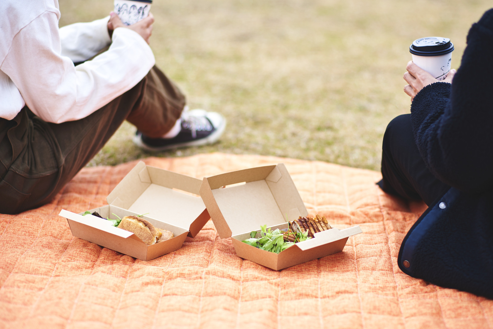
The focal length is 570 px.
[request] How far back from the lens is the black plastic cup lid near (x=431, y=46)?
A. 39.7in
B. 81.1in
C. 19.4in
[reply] A. 39.7in
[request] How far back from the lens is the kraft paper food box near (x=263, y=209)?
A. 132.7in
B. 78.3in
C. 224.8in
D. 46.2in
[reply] D. 46.2in
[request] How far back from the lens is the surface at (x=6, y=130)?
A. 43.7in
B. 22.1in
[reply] A. 43.7in
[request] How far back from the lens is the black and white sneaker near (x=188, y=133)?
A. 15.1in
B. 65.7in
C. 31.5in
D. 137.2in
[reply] B. 65.7in
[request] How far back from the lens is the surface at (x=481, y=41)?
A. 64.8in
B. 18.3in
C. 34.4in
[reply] C. 34.4in
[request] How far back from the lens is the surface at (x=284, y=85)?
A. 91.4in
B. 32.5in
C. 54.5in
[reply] A. 91.4in
